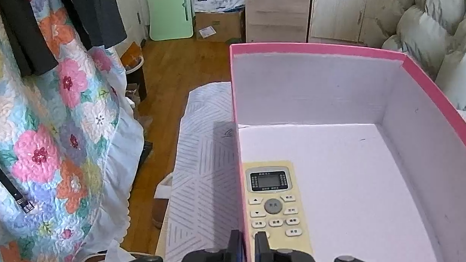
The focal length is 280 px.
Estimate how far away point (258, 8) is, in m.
1.690
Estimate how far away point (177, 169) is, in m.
0.288
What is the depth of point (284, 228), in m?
0.236
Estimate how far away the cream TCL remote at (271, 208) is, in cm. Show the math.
Physical span ≈ 5.1 cm
Opposite edges: (245, 213), (301, 204)
Span in pixels = √((301 − 245)² + (213 − 204)²) = 57 px
Distance = focal length × physical span ÷ span in pixels = 280 × 5.1 ÷ 57 = 25.1 cm
